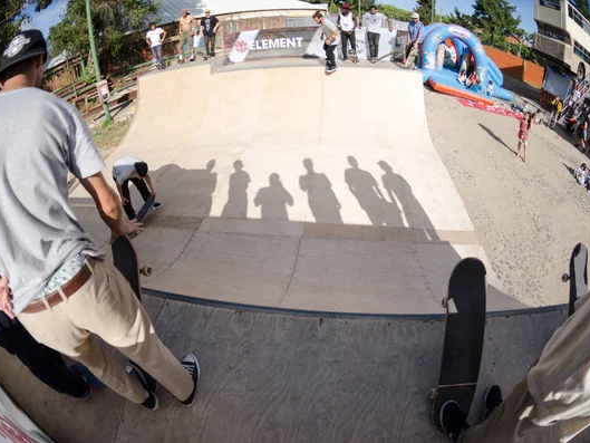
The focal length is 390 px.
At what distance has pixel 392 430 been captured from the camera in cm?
246

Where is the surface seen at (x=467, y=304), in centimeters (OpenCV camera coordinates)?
(117, 56, 264)

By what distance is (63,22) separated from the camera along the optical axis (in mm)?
20118

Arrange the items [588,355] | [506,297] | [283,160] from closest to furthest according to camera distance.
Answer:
[588,355]
[506,297]
[283,160]

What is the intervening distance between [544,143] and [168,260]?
14.3 meters

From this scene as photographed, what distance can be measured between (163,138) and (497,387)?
10106mm

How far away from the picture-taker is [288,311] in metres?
3.15

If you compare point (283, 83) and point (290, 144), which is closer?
point (290, 144)

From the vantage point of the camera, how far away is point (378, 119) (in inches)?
418

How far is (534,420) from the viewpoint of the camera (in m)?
1.70

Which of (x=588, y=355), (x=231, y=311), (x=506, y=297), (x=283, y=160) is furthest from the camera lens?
(x=283, y=160)

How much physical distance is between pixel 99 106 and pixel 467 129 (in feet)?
51.5

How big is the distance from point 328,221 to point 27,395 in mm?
4942

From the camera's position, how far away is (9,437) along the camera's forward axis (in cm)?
212

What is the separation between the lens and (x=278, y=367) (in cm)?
279

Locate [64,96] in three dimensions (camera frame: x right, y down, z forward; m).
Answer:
(-10.81, -5.85, 18.69)

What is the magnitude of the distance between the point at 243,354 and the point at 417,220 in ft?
16.6

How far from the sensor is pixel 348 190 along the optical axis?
7.88 metres

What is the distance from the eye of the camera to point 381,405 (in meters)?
2.57

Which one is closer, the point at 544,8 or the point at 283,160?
the point at 283,160

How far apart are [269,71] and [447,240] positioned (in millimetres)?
7865

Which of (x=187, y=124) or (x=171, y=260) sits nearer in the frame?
(x=171, y=260)

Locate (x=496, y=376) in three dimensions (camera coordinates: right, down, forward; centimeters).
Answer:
(142, 109, 274)
